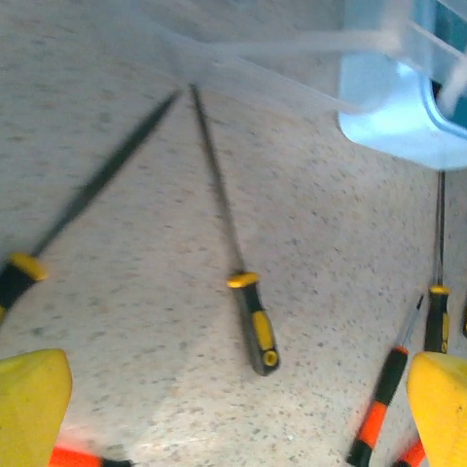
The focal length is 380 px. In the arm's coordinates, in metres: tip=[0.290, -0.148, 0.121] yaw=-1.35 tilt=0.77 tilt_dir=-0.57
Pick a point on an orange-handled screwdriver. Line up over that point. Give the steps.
Orange-handled screwdriver: pixel (361, 451)
Going straight down, the gripper lands at: (110, 311)
Offset right in the picture ≈ 0.173 m
Offset up in the picture ≈ -0.114 m
Picture right, in the arm's axes = (cos(yaw), sin(yaw)) = (cos(-1.35), sin(-1.35)) = (0.219, -0.976)
Picture up, in the arm's axes = (-sin(yaw), cos(yaw)) = (0.976, 0.219)
Move = offset right * picture right + offset up * picture up = 0.173 * (0.219, -0.976) + (-0.114) * (0.976, 0.219) = (-0.073, -0.194) m
Target = tip + move = (0.290, -0.148) + (-0.073, -0.194) = (0.217, -0.342) m
Length of the move = sqrt((-0.073)^2 + (-0.194)^2) = 0.207 m
Lined up already (within 0.02 m)? 0.207 >= 0.02, so no
